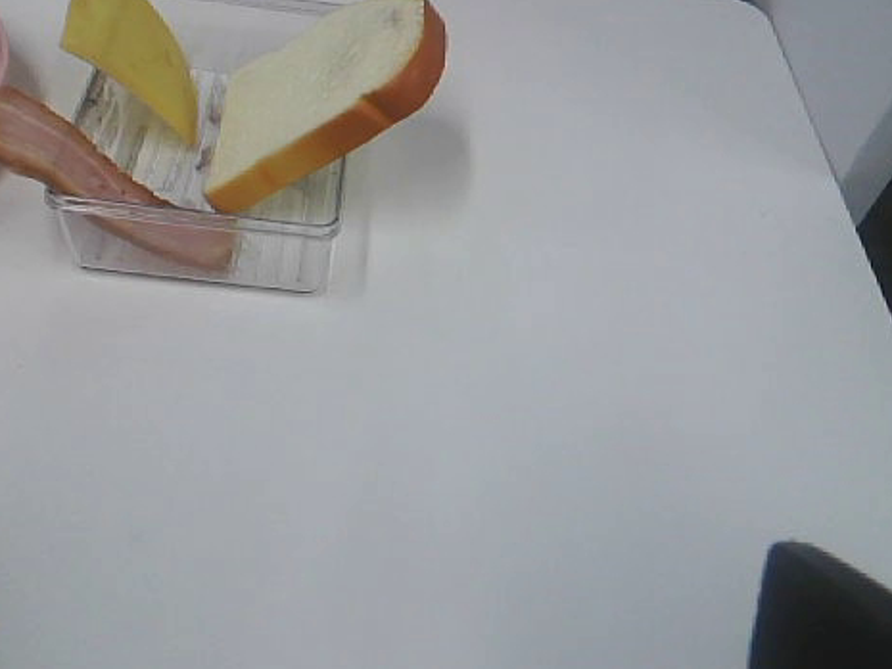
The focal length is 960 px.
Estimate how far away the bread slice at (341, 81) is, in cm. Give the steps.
Actual size ≈ 13.0 cm
Edges: (211, 161), (440, 21)
Size in the image = √((440 - 211)² + (161 - 21)²) = 268 px
Depth = focal length · actual size / size in the image = 960 · 13.0 / 268 = 46.6 cm
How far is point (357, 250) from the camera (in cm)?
48.1
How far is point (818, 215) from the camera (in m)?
0.524
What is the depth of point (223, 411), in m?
0.413
